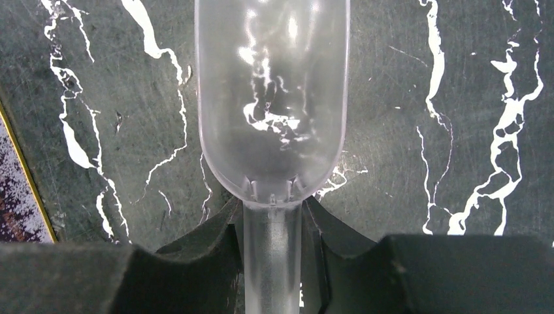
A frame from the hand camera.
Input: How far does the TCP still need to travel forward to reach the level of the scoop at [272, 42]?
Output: 33mm
